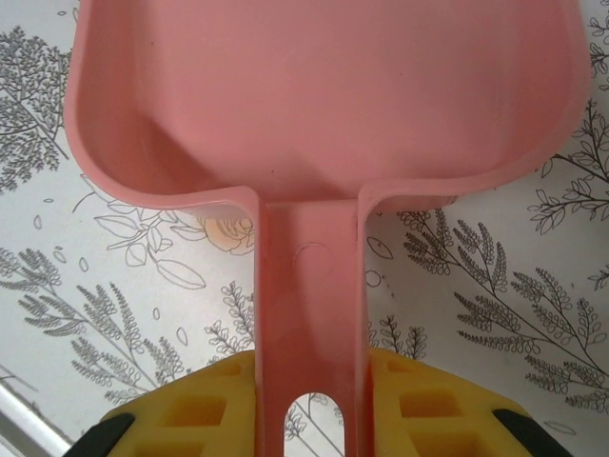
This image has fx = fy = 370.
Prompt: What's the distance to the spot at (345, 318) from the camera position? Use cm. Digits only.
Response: 8.4

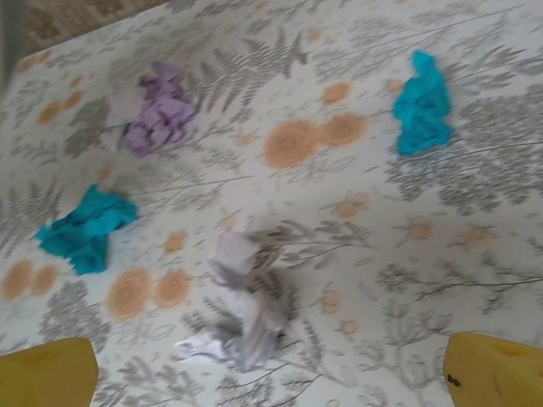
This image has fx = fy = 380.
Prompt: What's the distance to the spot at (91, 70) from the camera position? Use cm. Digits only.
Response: 49.4

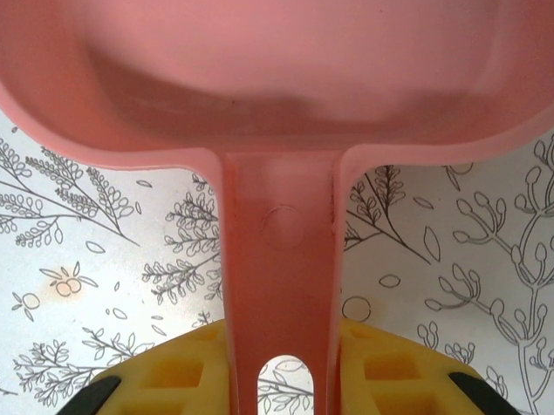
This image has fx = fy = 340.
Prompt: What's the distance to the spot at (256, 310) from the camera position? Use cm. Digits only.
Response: 7.3

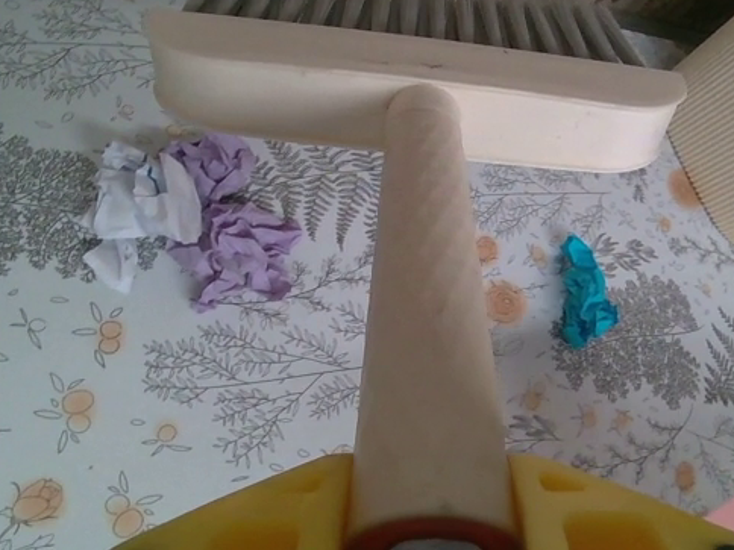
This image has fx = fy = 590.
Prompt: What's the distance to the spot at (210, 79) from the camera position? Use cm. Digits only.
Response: 15.8

